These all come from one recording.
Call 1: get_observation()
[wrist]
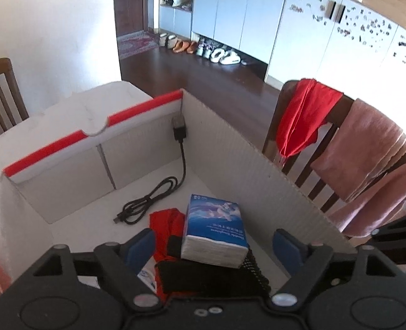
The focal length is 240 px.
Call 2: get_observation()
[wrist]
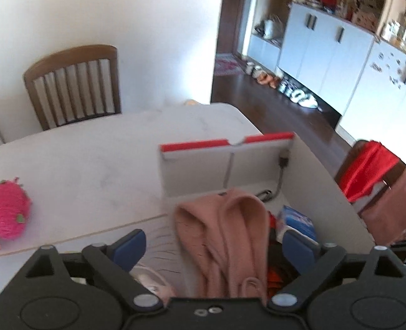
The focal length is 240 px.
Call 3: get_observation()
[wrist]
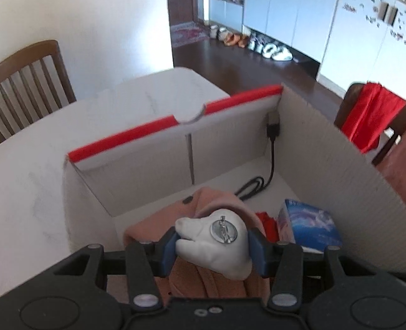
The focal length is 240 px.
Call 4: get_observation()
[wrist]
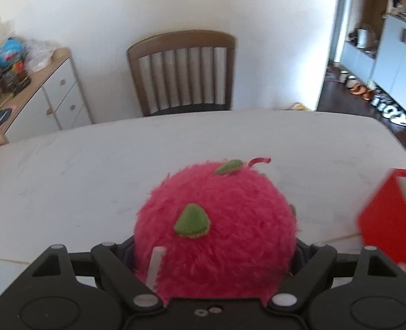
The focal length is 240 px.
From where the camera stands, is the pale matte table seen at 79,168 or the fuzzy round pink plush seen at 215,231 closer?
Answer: The fuzzy round pink plush.
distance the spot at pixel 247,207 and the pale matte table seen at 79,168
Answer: 0.390 m.
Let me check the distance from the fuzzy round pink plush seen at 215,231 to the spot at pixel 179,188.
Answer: 0.026 m.
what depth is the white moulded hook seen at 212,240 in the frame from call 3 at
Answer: 0.125 m.
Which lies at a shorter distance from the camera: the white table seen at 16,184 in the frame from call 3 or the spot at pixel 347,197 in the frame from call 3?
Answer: The spot at pixel 347,197 in the frame from call 3.
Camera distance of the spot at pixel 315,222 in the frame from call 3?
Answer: 0.179 m.
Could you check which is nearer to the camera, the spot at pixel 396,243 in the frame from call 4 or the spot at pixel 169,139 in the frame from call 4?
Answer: The spot at pixel 396,243 in the frame from call 4.
